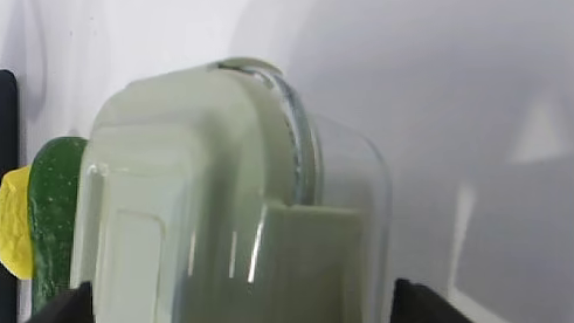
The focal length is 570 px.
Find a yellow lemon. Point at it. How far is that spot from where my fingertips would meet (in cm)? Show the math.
Where the fingertips would meet: pixel (239, 320), depth ~ 12.1 cm
Yellow lemon: pixel (12, 239), depth ~ 33.4 cm
Ahead = object depth - fingertip depth = 33.4 - 12.1 = 21.3 cm
Right of the fingertips ~ -13.4 cm
Down from the fingertips ~ -0.3 cm
Straight-line distance = sqrt(ahead**2 + right**2 + down**2) = sqrt(21.3**2 + (-13.4)**2 + (-0.3)**2) = 25.2 cm
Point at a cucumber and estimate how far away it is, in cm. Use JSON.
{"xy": [53, 179], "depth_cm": 28.0}
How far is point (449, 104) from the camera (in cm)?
14.8
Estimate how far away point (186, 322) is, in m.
0.127
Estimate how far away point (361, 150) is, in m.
0.167
